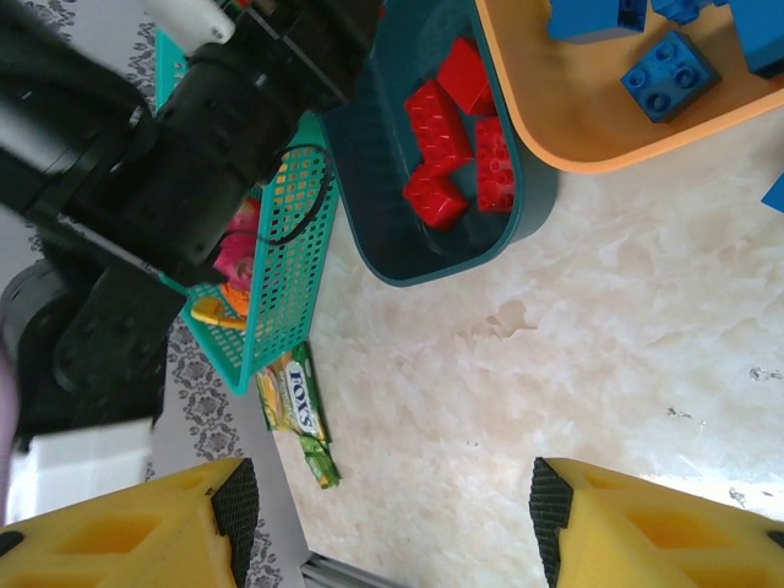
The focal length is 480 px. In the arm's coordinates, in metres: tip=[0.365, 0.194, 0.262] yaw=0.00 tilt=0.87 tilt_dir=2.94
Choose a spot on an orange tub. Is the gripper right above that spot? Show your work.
Orange tub: pixel (576, 116)
Going straight down, the gripper lands at: (755, 274)
Gap right in the image ~ -0.100 m
Gap up in the image ~ 0.082 m
Image right, in the arm's axes = (cos(yaw), sin(yaw)) = (cos(0.00), sin(0.00)) = (1.000, 0.000)
Image up, in the arm's axes = (-sin(yaw), cos(yaw)) = (0.000, 1.000)
Move = gap right * image right + gap up * image up = -0.100 * (1.000, 0.000) + 0.082 * (0.000, 1.000) = (-0.100, 0.082) m
Target = tip + move = (0.365, 0.194) + (-0.100, 0.082) = (0.265, 0.276) m
Length of the move = sqrt((-0.100)**2 + 0.082**2) = 0.129 m
Lined up (within 0.02 m)? 0.129 >= 0.02, so no
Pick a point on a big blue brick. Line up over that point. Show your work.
Big blue brick: pixel (766, 49)
Going straight down, the gripper lands at: (755, 274)
Gap right in the image ~ -0.006 m (as if seen from straight overhead; perspective puts the point's pixel right of the landing spot)
Gap up in the image ~ 0.102 m
Image right, in the arm's axes = (cos(yaw), sin(yaw)) = (cos(0.00), sin(0.00)) = (1.000, 0.000)
Image up, in the arm's axes = (-sin(yaw), cos(yaw)) = (0.000, 1.000)
Move = gap right * image right + gap up * image up = -0.006 * (1.000, 0.000) + 0.102 * (0.000, 1.000) = (-0.006, 0.102) m
Target = tip + move = (0.365, 0.194) + (-0.006, 0.102) = (0.359, 0.296) m
Length of the move = sqrt((-0.006)**2 + 0.102**2) = 0.102 m
Already lined up (within 0.02 m)? 0.102 >= 0.02, so no
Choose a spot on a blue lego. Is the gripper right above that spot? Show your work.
Blue lego: pixel (674, 74)
Going straight down, the gripper lands at: (755, 274)
Gap right in the image ~ -0.044 m
Gap up in the image ~ 0.099 m
Image right, in the arm's axes = (cos(yaw), sin(yaw)) = (cos(0.00), sin(0.00)) = (1.000, 0.000)
Image up, in the arm's axes = (-sin(yaw), cos(yaw)) = (0.000, 1.000)
Move = gap right * image right + gap up * image up = -0.044 * (1.000, 0.000) + 0.099 * (0.000, 1.000) = (-0.044, 0.099) m
Target = tip + move = (0.365, 0.194) + (-0.044, 0.099) = (0.321, 0.293) m
Length of the move = sqrt((-0.044)**2 + 0.099**2) = 0.108 m
Lined up (within 0.02 m)? 0.108 >= 0.02, so no
